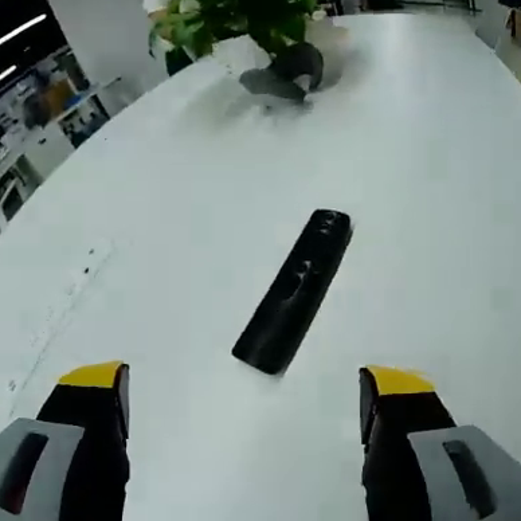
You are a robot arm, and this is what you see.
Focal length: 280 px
Quick check: width of the black remote control at (267, 344) in metres? Answer in JSON.
=> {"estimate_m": 0.040}
